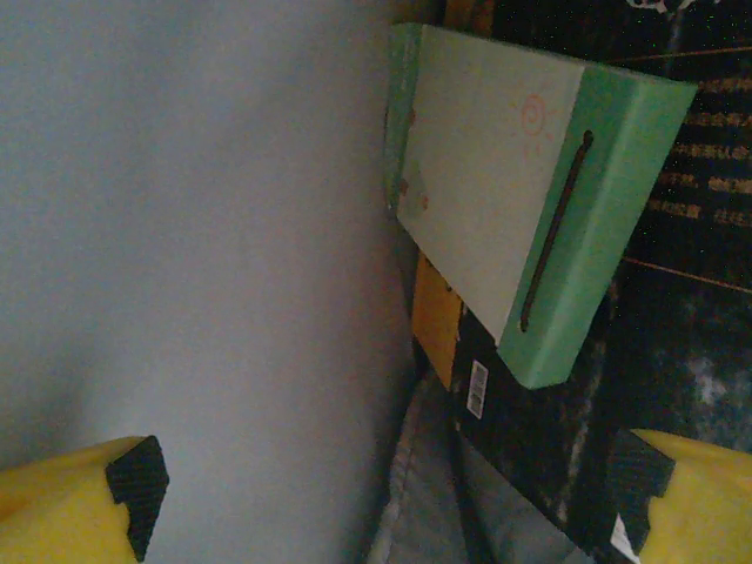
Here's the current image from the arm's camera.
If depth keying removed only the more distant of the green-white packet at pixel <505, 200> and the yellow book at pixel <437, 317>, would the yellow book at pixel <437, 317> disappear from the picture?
yes
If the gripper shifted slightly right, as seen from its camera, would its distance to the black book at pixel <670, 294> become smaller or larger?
smaller
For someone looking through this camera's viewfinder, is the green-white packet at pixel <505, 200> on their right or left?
right
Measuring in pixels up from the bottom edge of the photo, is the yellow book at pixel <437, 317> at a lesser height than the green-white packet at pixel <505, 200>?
yes
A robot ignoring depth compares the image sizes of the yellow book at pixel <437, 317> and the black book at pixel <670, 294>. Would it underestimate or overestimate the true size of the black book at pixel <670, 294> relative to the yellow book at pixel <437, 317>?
overestimate
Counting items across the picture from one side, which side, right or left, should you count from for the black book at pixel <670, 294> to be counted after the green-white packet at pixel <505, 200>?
left
